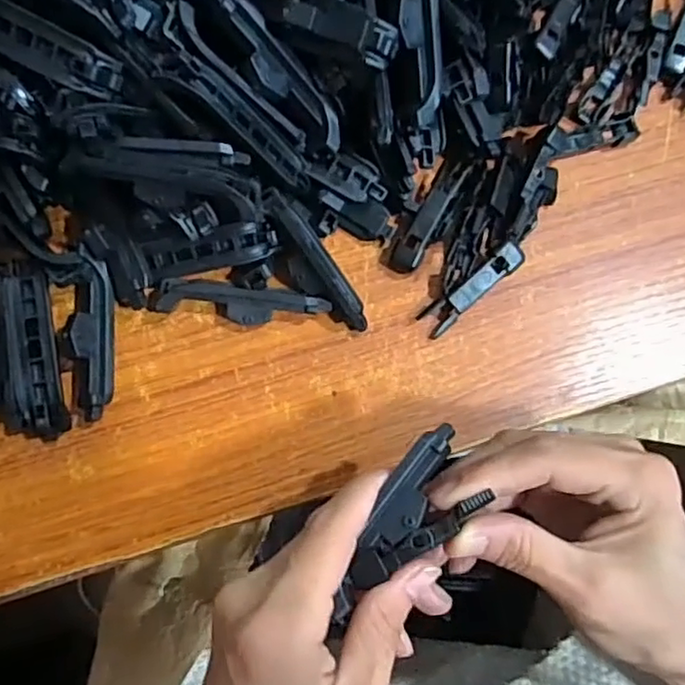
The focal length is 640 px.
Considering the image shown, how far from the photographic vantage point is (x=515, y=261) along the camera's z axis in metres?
0.29

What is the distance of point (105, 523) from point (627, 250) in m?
0.27

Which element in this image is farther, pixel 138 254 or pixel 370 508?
pixel 138 254

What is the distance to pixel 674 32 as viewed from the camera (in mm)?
321

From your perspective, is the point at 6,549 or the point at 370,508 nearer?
the point at 370,508

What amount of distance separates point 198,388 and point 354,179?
116 millimetres

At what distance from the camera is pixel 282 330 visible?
29.1 centimetres

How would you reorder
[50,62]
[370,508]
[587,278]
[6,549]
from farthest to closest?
1. [587,278]
2. [6,549]
3. [50,62]
4. [370,508]

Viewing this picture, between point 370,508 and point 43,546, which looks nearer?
point 370,508

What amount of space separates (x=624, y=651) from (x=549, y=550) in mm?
47

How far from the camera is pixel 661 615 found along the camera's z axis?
0.22 m

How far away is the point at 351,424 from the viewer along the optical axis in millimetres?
283

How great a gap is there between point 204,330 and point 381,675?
0.16 meters

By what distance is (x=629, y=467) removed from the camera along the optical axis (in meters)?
0.22

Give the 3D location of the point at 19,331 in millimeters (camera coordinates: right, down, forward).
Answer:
(-136, -4, 270)

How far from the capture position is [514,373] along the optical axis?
29.0 centimetres

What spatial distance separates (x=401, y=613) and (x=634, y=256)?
0.659 feet

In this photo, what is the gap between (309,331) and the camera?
0.29 meters

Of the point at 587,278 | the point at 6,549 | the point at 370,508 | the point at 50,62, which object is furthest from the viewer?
the point at 587,278

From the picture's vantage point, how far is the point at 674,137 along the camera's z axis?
0.32 metres

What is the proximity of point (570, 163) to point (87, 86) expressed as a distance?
21.9 centimetres

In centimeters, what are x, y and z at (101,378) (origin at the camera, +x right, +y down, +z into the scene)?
(-10.1, 1.5, 27.0)

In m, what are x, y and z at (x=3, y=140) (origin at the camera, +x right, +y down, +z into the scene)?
(-0.137, -0.081, 0.259)
